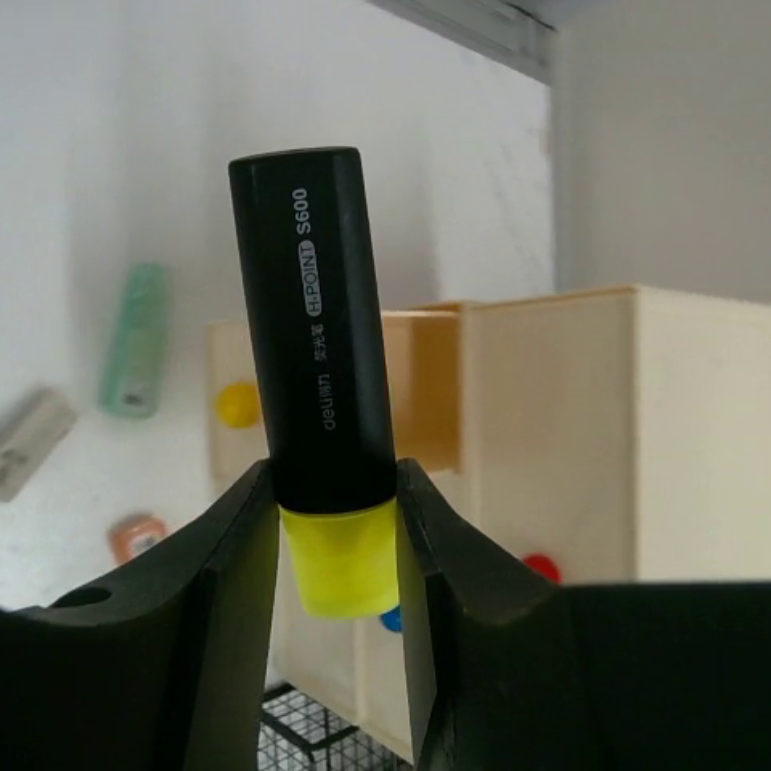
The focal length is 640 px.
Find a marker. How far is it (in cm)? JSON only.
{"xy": [299, 201], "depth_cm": 11.2}
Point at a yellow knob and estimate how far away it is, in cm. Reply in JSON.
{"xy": [238, 408], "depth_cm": 25.5}
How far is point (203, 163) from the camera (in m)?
0.373
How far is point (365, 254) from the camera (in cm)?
11.8
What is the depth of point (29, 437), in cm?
29.8
